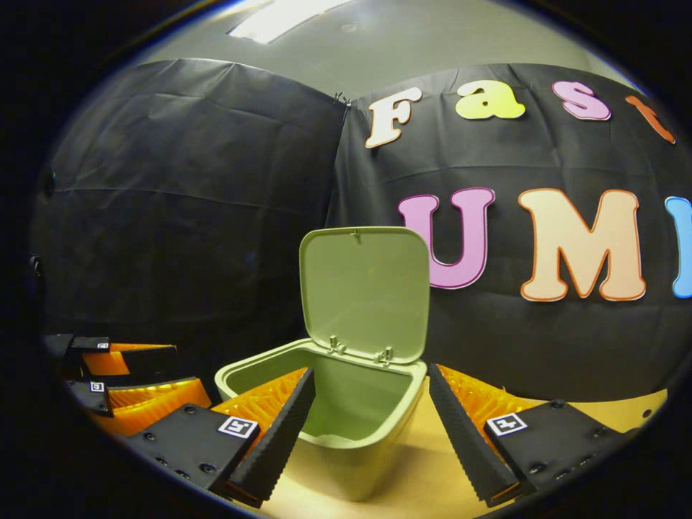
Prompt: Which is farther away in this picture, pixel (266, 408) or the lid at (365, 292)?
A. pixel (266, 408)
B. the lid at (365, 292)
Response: B

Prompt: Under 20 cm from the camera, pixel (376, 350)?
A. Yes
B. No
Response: B

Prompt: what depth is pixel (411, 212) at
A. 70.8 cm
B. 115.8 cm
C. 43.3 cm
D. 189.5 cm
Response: A

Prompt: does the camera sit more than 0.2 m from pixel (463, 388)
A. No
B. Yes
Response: A

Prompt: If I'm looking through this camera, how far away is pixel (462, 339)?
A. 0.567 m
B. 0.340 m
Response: A

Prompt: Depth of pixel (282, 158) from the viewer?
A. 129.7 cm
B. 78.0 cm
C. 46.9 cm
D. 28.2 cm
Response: B

